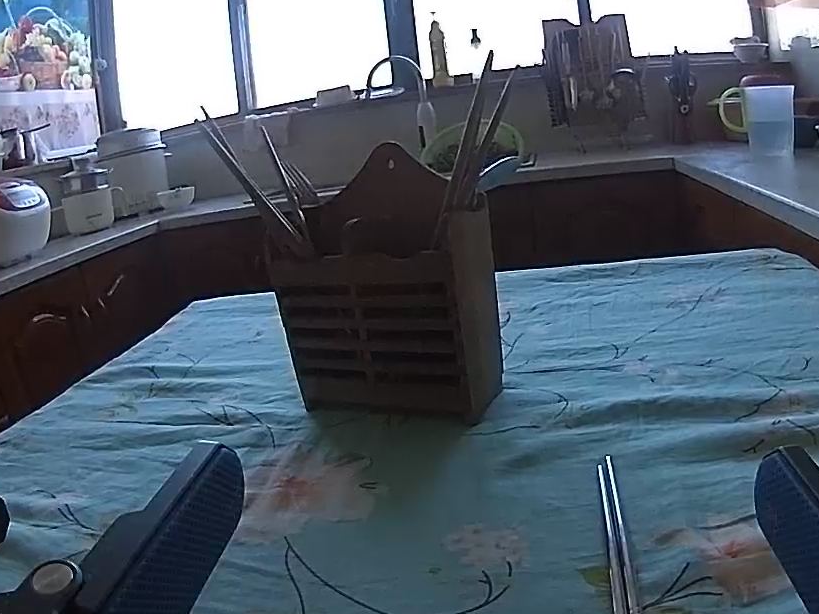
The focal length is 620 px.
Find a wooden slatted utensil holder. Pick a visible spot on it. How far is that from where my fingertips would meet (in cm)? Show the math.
Where the fingertips would meet: at (499, 435), depth ≈ 12.9 cm
Wooden slatted utensil holder: at (390, 324), depth ≈ 35.3 cm
Ahead = object depth − fingertip depth = 35.3 − 12.9 = 22.4 cm
Right of the fingertips ≈ -6.1 cm
Down from the fingertips ≈ -0.3 cm
Distance = √(ahead² + right² + down²) = √(22.4² + (-6.1)² + (-0.3)²) = 23.2 cm
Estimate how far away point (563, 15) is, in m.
1.95
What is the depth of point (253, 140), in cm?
185.9
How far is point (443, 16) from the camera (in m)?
1.94
